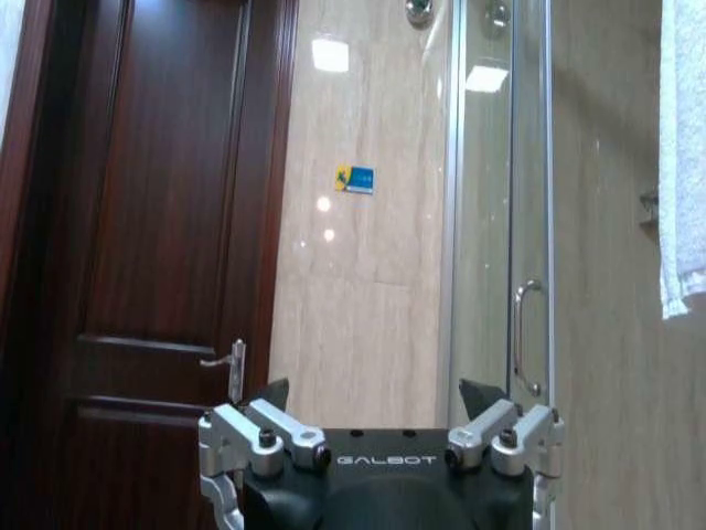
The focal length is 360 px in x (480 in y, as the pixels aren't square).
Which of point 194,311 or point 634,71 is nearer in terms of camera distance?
point 194,311

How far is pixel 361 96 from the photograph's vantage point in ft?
3.732

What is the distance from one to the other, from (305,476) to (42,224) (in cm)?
132.4

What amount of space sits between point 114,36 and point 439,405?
4.484 feet

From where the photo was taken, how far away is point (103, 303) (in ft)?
3.610

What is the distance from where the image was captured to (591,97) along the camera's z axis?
1.248 meters

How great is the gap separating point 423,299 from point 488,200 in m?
0.288

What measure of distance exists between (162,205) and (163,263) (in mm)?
138

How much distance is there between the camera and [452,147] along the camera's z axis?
45.08 inches

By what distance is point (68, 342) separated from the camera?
107.7cm

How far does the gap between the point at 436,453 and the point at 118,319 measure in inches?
48.72

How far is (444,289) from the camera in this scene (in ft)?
3.655

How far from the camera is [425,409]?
1.083m

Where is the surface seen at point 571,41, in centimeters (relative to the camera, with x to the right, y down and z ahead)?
(75.3, -60.6, 126.7)

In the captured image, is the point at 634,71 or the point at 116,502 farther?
the point at 634,71

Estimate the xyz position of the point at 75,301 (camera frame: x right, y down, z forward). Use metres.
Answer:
(-0.860, 0.070, 1.090)

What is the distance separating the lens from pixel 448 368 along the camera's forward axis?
1.070 m

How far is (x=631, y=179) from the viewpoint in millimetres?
1229

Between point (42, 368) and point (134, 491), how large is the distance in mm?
387

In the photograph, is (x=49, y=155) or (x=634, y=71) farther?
(x=634, y=71)

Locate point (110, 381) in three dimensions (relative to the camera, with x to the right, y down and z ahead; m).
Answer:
(-0.742, 0.248, 1.076)
